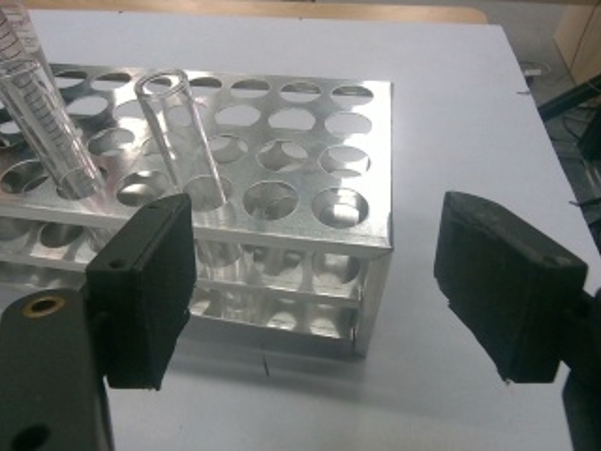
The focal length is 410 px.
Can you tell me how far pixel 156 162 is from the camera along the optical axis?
5.89 inches

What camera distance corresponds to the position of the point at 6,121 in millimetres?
171

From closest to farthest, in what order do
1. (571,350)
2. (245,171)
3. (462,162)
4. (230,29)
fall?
(571,350) < (245,171) < (462,162) < (230,29)

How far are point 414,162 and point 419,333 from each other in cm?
12.1

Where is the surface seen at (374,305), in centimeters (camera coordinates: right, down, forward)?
(2.6, 2.9, 14.7)

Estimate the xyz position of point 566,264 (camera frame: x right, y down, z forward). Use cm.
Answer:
(4.6, 0.7, 7.1)

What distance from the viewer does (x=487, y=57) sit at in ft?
1.172

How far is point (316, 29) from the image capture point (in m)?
0.402

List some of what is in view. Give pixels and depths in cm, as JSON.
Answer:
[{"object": "red-capped tube", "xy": [30, 104], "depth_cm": 13.1}, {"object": "metal rack", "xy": [293, 200], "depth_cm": 13.8}, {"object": "uncapped tube", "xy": [181, 141], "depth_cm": 12.2}]

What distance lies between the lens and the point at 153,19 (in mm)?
426

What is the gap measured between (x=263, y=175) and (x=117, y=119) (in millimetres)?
75

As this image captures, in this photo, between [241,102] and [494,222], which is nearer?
[494,222]

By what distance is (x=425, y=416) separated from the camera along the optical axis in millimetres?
160

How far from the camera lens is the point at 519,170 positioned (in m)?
0.258

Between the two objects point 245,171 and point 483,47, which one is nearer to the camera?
point 245,171

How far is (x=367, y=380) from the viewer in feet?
0.558

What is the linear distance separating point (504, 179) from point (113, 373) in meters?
0.245

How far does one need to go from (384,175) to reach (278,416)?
0.332ft
